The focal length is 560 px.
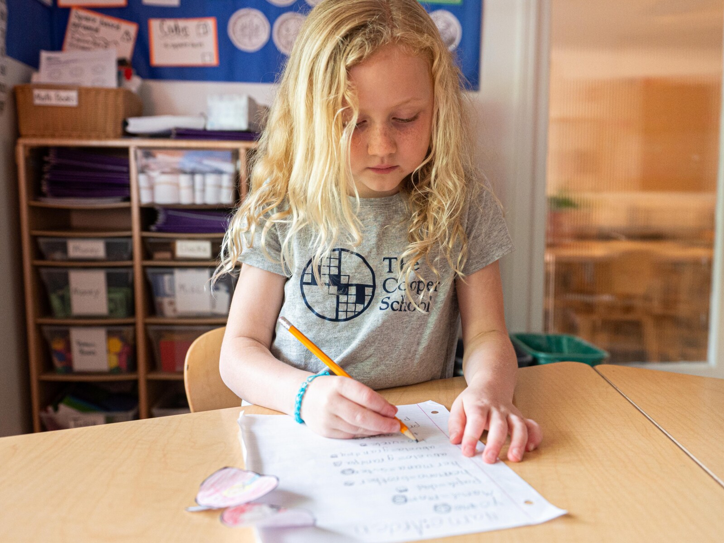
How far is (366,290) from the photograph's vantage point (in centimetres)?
94

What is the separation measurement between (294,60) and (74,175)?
136 centimetres

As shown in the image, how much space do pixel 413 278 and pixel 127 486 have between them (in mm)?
540

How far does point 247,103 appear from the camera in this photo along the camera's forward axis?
6.31 ft

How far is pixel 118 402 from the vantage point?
6.91 ft

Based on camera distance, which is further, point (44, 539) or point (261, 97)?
point (261, 97)

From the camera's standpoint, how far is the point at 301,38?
880 millimetres

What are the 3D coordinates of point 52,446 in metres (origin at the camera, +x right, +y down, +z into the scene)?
(-0.35, 0.20, 0.63)

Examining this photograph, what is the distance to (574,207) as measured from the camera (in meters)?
2.37

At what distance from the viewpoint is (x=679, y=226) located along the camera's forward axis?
241 centimetres

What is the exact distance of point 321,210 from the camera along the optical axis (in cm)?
88

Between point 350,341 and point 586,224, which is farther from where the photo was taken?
point 586,224

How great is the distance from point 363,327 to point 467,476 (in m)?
0.40

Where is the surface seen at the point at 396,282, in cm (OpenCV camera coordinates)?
(6, 2, 94)

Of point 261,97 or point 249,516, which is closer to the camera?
point 249,516

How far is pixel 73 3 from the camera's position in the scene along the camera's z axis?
213cm

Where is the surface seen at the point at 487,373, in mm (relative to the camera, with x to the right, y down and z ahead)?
(171, 139, 768)

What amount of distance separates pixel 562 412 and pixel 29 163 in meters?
1.91

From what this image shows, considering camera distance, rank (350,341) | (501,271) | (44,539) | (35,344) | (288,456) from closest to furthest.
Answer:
(44,539) → (288,456) → (350,341) → (35,344) → (501,271)

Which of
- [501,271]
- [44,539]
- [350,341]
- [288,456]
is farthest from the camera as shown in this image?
[501,271]

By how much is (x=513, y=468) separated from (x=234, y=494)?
280 millimetres

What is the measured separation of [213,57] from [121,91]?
1.39 ft

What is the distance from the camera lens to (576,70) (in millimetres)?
2307
